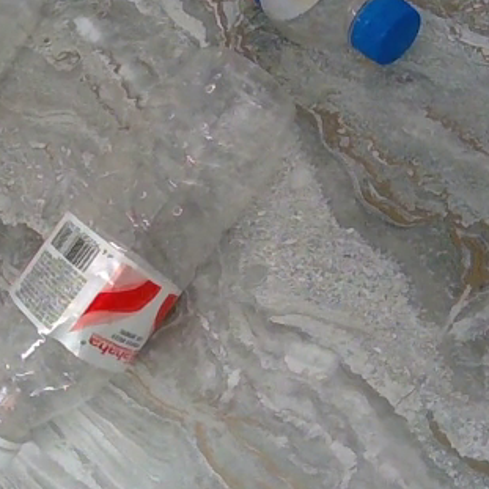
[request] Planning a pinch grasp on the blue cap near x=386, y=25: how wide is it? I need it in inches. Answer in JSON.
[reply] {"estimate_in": 1.2}
